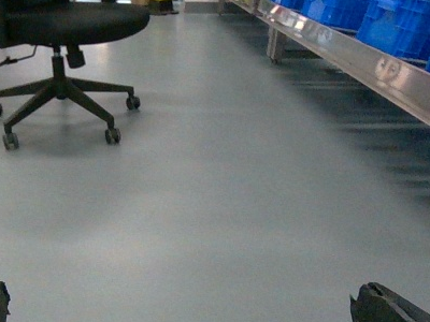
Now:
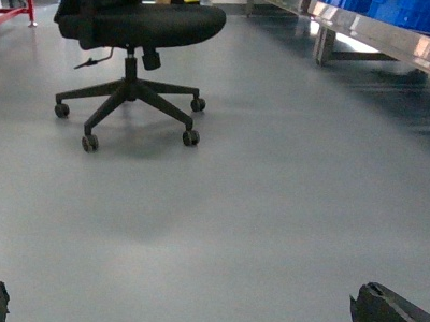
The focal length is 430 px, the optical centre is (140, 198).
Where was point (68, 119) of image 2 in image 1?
[0, 117]
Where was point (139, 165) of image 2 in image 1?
[54, 163]
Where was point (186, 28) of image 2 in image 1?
[99, 26]
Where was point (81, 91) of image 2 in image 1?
[13, 90]
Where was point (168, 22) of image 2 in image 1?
[84, 20]
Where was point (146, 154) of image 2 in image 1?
[66, 151]
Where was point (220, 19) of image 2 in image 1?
[141, 18]
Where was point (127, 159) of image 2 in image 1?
[44, 157]
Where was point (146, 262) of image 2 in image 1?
[25, 259]
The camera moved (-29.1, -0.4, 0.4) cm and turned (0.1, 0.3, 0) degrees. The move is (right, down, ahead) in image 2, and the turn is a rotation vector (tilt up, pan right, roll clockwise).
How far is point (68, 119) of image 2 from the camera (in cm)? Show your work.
Match in image 1: (0, 117)
Lens distortion: small
Without the rotation = (0, 117) rotated by (-0.1, -0.3, 0) degrees = (-2, 118)
Shift in x = -2 - 68 = -70 px
Pixels from centre = -2 - 140 = -142 px
Depth = (focal length * move right - pixels from centre * move ahead) / shift = (430 * (-29.1) - (-142) * 0.4) / (-70) = (-12513 - (-56.8)) / (-70) = -12456.2 / (-70) = 177.9 cm
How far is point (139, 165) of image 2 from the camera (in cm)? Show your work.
Match in image 1: (54, 163)
Lens distortion: small
Without the rotation = (54, 163) rotated by (-0.1, -0.3, 0) degrees = (52, 164)
Shift in x = 52 - 139 = -87 px
Pixels from centre = 52 - 140 = -88 px
Depth = (focal length * move right - pixels from centre * move ahead) / shift = (430 * (-29.1) - (-88) * 0.4) / (-87) = (-12513 - (-35.2)) / (-87) = -12477.8 / (-87) = 143.4 cm
